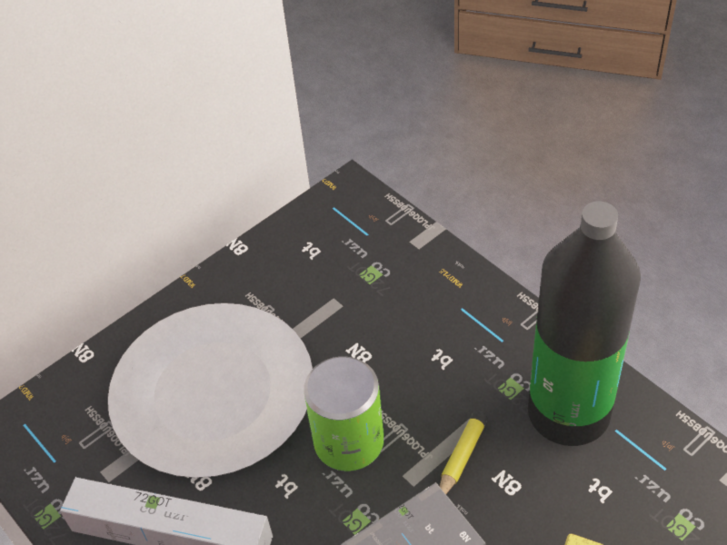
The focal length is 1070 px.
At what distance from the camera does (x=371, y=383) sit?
1.06 metres

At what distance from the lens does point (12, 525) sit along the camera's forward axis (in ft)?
5.12

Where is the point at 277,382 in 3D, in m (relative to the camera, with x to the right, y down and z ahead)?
(-0.095, 0.122, 1.187)

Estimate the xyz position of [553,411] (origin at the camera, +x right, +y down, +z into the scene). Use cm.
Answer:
(19.2, 14.1, 108.4)

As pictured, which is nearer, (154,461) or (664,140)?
(154,461)

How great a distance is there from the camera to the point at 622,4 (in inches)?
104.80

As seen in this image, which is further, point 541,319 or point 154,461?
point 154,461

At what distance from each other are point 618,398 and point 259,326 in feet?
1.34

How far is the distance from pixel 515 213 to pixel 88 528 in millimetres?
1657

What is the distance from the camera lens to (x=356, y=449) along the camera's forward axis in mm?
1084

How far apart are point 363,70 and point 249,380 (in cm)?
185.5

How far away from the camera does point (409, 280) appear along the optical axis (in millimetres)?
1276

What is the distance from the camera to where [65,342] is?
141.8 centimetres

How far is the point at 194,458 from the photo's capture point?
1.13 metres

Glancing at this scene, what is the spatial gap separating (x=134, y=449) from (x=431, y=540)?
0.39 metres

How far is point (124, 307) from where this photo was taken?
1.46 meters

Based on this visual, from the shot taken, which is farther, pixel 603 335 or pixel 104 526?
pixel 104 526

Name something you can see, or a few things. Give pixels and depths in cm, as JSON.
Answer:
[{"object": "bottle", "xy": [582, 330], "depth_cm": 96.6}, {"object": "marker", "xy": [463, 450], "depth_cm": 110.7}, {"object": "box", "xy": [157, 518], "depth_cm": 104.9}, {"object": "plate", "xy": [209, 390], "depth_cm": 119.0}]
